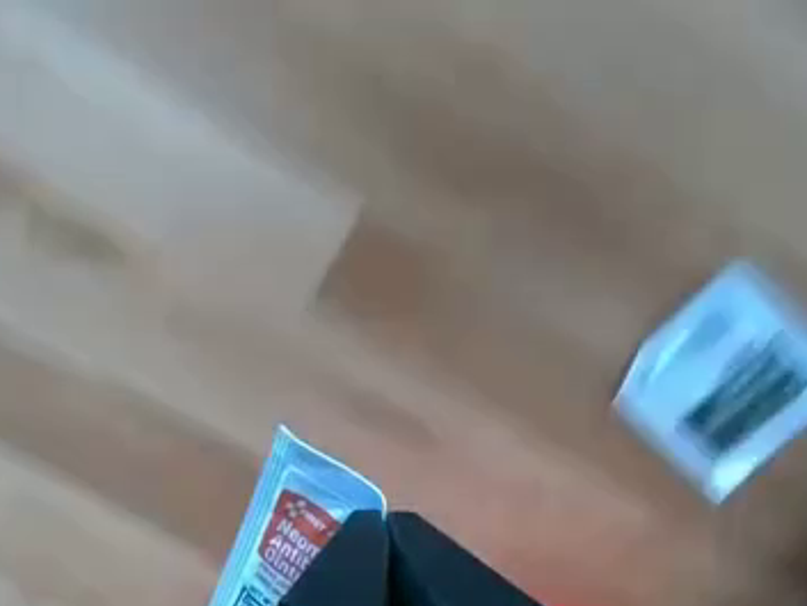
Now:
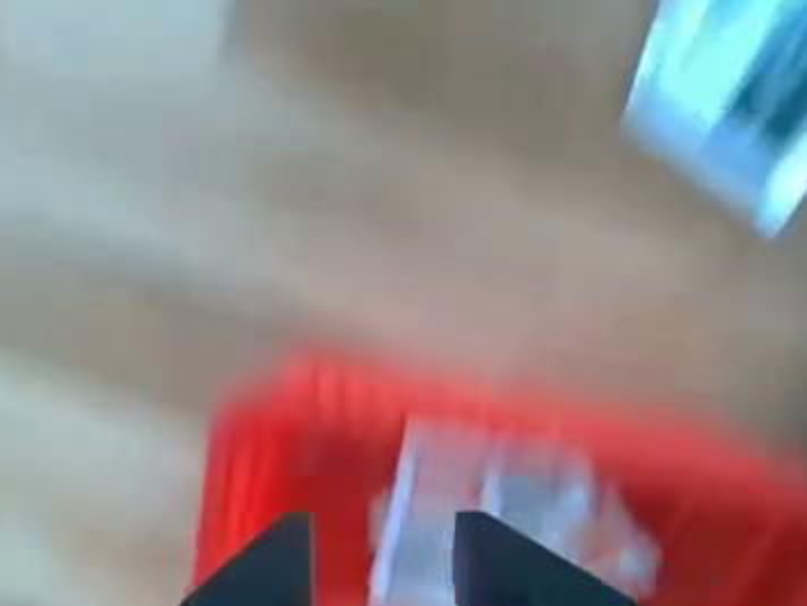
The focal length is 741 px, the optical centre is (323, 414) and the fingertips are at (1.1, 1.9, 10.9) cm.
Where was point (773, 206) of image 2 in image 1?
[717, 486]
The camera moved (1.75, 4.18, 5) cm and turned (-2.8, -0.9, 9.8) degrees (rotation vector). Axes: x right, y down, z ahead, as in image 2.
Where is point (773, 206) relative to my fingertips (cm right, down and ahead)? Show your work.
In image 1: (717, 486)
Lens distortion: small
Without the rotation = (717, 486) rotated by (2.8, 0.9, -9.8) degrees = (735, 381)
Shift in y = 381 − 206 = 175 px
Pixels from centre = 381 − 414 = -33 px
Depth = (focal length × move down − pixels from centre × move ahead) ÷ shift = (741 × 4.18 − (-33) × 5) ÷ 175 = (3097.38 − (-165)) ÷ 175 = 3262.38 ÷ 175 = 18.6 cm
Right of the camera = (x − centre x) × depth ÷ focal length = (773 − 323) × 18.6 ÷ 741 = 11.3 cm
Down from the camera = (y − centre y) × depth ÷ focal length = (206 − 414) × 18.6 ÷ 741 = -5.2 cm
Offset = (right, down, depth) − fingertips = (11.3, -5.2, 18.6) − (1.1, 1.9, 10.9) = (10.2, -7.1, 7.7) cm
Would closing now pinch that exact spot? no
